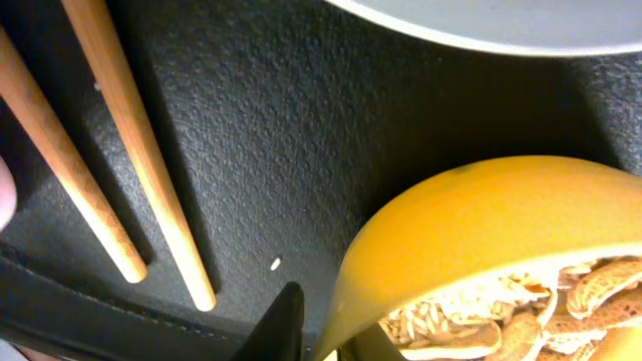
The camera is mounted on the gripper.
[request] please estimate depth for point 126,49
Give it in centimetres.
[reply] 7.9 cm
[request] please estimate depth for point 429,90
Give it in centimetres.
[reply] 7.9 cm
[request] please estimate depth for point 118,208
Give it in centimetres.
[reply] 10.9 cm
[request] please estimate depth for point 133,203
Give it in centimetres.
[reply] 10.7 cm
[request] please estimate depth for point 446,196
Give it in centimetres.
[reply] 7.4 cm
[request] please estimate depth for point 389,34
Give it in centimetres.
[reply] 7.3 cm
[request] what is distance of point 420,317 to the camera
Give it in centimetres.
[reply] 10.0 cm
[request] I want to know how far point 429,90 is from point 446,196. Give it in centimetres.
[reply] 2.6 cm
